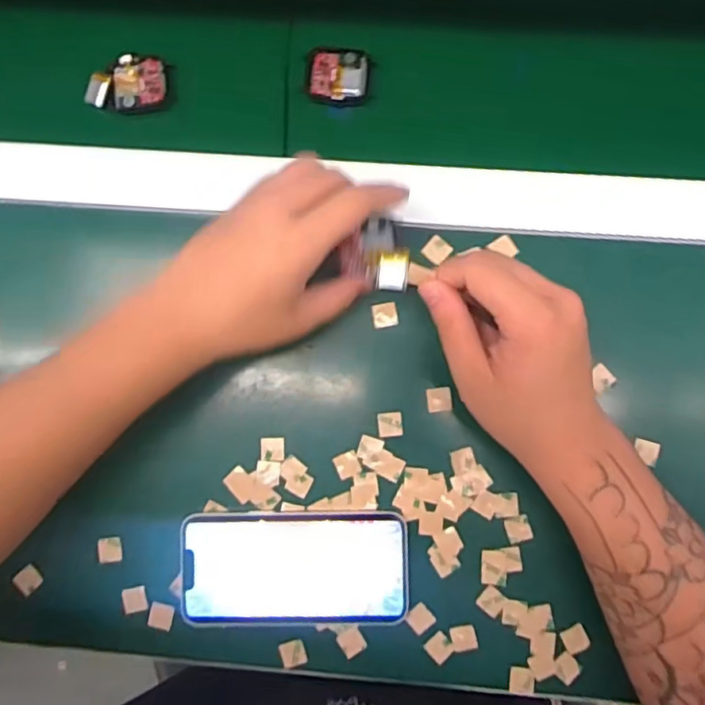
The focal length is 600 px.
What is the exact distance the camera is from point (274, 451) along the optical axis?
0.402 meters

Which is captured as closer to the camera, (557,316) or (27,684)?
(557,316)

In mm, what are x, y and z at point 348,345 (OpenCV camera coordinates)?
(-2, -5, 404)

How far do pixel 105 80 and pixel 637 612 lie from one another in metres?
0.470

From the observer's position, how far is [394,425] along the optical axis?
1.311ft

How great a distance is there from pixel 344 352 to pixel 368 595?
0.159 metres

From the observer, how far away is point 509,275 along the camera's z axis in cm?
30.5

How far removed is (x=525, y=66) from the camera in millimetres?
495

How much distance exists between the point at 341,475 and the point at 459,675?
0.150 meters

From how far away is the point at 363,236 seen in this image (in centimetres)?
38.8

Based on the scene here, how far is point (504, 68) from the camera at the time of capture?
500 mm

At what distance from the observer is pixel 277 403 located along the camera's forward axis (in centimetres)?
40.4

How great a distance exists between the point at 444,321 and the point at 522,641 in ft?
0.738

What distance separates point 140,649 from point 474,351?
30.0cm

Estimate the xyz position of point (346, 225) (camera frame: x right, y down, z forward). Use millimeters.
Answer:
(-3, -70, 332)

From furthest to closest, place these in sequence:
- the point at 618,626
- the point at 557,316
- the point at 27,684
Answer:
the point at 27,684 > the point at 618,626 > the point at 557,316

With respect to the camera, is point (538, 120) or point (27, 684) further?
point (27, 684)

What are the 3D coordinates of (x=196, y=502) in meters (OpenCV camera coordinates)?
(-0.105, 0.100, 0.403)

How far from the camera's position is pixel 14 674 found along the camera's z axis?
1.179 metres

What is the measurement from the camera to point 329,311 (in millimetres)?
366

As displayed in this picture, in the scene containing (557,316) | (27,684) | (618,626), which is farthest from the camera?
(27,684)

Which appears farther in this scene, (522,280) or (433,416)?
(433,416)

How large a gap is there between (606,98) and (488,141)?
0.317 feet
